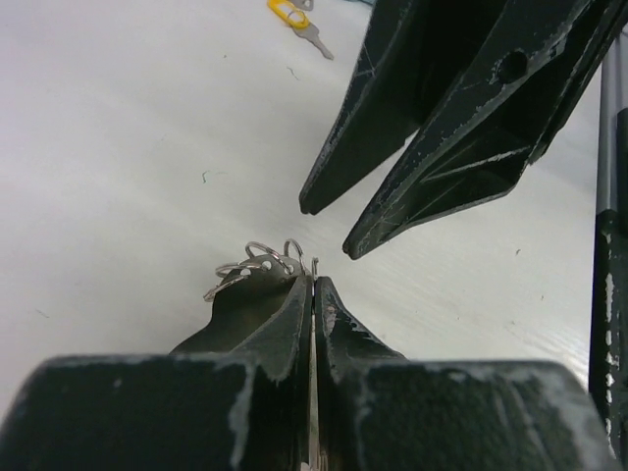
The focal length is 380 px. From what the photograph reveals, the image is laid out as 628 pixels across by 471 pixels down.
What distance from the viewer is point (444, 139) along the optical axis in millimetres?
123

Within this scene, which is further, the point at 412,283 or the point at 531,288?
the point at 531,288

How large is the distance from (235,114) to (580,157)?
349 mm

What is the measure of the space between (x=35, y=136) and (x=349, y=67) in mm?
258

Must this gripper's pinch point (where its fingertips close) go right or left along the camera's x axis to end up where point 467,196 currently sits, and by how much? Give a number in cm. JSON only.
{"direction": "right", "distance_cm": 6.4}

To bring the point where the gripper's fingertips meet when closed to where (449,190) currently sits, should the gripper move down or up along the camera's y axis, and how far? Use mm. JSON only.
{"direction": "up", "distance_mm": 38}

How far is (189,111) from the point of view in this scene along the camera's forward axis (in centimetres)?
28.4

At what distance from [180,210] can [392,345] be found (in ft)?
0.53

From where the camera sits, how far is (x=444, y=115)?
0.12 meters

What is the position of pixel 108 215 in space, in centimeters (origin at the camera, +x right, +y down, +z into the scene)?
(-12.9, -1.2, 23.1)

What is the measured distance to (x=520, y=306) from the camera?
0.28 metres

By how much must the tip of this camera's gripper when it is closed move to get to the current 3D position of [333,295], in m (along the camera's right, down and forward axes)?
(0.006, 0.000, -0.028)

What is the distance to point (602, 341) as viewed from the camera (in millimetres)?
290

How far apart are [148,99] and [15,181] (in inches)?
4.03

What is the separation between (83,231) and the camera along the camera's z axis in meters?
0.22

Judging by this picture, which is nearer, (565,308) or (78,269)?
(78,269)

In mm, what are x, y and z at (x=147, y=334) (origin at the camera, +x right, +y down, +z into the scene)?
(-94, 54, 207)

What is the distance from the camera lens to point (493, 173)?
0.529 ft

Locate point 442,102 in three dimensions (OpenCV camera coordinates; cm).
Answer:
(4.0, -4.3, 12.5)

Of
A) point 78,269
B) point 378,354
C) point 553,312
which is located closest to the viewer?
point 378,354

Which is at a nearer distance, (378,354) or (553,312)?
(378,354)

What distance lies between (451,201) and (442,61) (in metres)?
0.06

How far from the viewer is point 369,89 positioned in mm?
139

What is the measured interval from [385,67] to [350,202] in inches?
6.01

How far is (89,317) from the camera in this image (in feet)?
0.67

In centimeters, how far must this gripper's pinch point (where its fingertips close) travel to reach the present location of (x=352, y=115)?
6.6

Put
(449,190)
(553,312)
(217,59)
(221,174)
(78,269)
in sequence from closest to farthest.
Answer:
(449,190)
(78,269)
(221,174)
(553,312)
(217,59)
